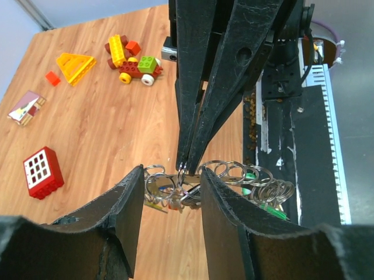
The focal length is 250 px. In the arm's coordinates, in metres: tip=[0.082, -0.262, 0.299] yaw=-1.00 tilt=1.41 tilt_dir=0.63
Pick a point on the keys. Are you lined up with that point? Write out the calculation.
Keys: at (175, 199)
Going straight down, the gripper lands at: (189, 189)
Gap right in the picture ≈ -0.011 m
Gap up in the picture ≈ -0.006 m
Picture right, in the arm's axes = (cos(yaw), sin(yaw)) = (cos(-1.00), sin(-1.00)) = (0.540, -0.841)
Picture up, in the arm's axes = (-sin(yaw), cos(yaw)) = (0.841, 0.540)
Move = gap right * picture right + gap up * picture up = -0.011 * (0.540, -0.841) + (-0.006) * (0.841, 0.540) = (-0.011, 0.006) m
New position = tip + move = (0.082, -0.262) + (-0.011, 0.006) = (0.071, -0.256) m
Distance to move = sqrt((-0.011)^2 + 0.006^2) = 0.013 m
Lined up (within 0.02 m)? 0.013 < 0.02, so yes
